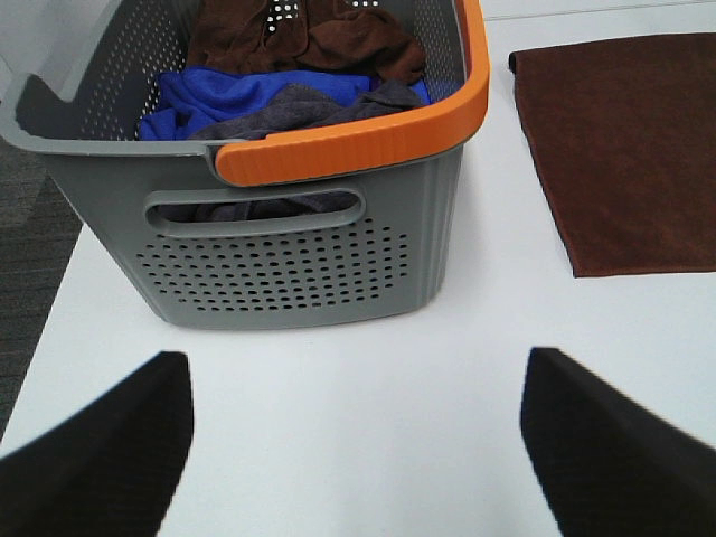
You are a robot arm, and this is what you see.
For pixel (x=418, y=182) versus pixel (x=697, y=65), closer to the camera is pixel (x=418, y=182).
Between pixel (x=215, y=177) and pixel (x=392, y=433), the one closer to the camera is pixel (x=215, y=177).
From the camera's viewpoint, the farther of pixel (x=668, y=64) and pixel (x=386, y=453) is pixel (x=668, y=64).
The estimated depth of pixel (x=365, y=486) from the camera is 34.3 cm.
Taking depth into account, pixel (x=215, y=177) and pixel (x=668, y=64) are 54.6 cm apart.
